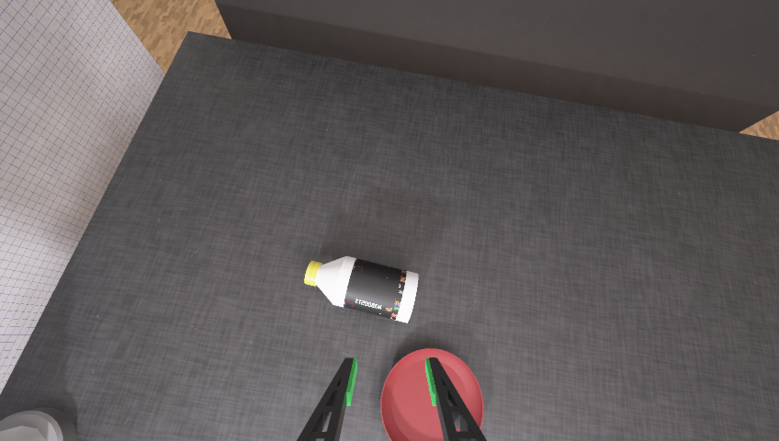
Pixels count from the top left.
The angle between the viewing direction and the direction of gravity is 20 degrees.
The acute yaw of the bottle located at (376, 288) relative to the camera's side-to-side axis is 13 degrees.
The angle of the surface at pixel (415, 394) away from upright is 90 degrees.
